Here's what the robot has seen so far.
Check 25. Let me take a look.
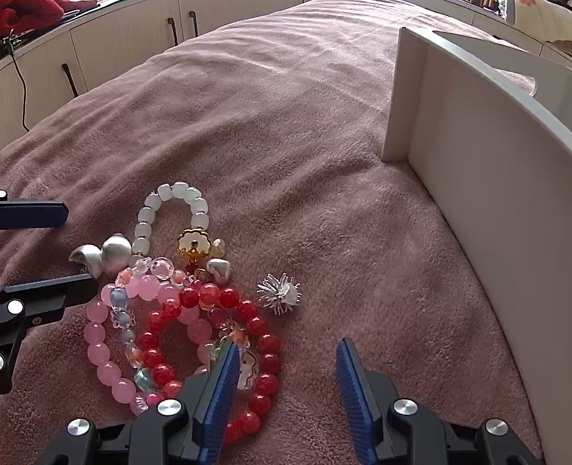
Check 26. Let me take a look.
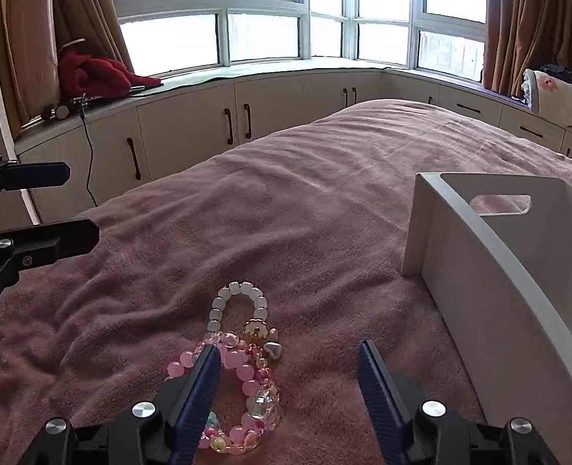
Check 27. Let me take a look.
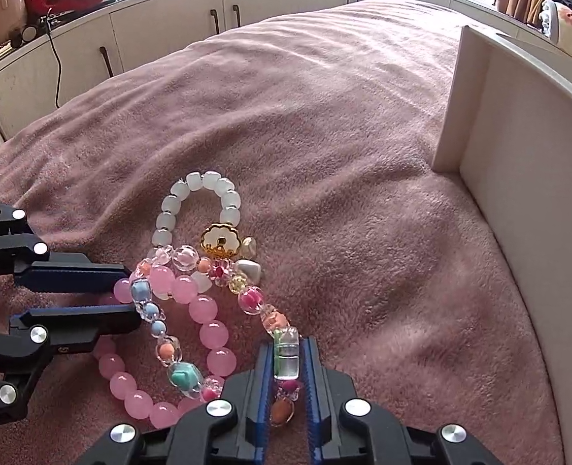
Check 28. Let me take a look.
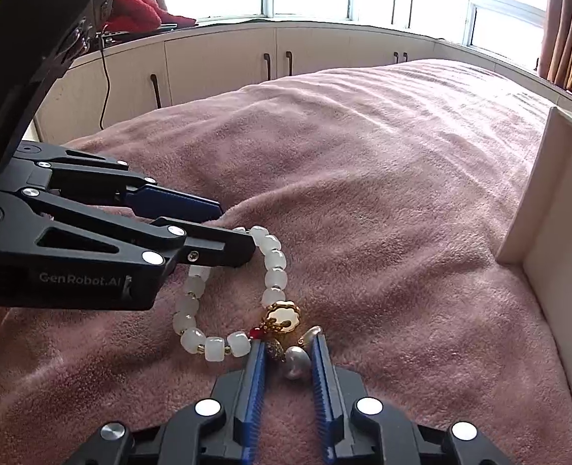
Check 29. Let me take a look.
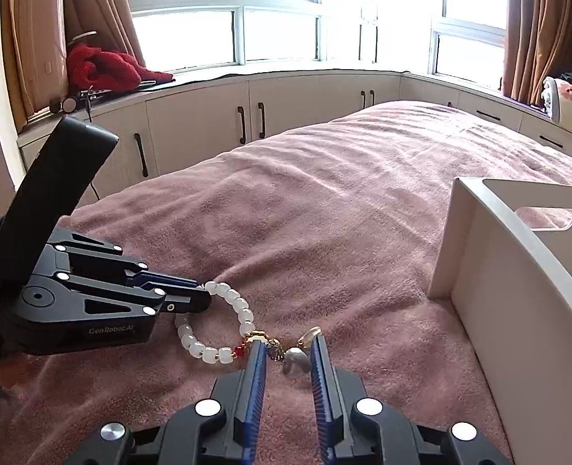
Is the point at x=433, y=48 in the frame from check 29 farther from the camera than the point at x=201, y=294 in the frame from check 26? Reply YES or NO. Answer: YES
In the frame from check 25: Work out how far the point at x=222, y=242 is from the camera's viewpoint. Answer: about 16.1 cm
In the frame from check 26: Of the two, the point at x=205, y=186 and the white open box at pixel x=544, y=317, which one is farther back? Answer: the point at x=205, y=186
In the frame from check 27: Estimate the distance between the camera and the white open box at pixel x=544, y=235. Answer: about 10.2 cm
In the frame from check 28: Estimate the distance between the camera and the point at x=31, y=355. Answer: about 10.5 cm
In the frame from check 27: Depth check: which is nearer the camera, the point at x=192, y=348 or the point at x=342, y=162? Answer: the point at x=192, y=348
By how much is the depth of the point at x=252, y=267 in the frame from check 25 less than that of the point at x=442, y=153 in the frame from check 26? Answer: 31.1 cm
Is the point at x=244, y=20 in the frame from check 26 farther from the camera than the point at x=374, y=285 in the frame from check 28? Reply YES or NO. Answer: YES
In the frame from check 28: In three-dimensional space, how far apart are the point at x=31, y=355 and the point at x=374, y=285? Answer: about 17.1 cm
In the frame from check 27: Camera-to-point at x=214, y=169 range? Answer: about 17.8 cm
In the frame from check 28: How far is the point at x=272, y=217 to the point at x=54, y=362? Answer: about 13.4 cm
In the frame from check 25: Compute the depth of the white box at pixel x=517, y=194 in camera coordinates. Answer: about 10.2 cm
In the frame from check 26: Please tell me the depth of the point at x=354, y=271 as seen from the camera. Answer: about 26.1 cm
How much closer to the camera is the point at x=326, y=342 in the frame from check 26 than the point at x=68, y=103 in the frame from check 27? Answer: 6.4 cm
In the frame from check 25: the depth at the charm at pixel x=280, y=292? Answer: about 14.0 cm
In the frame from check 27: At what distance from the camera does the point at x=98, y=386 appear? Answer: about 10.4 cm
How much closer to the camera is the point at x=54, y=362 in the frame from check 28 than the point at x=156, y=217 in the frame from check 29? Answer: 19.6 cm
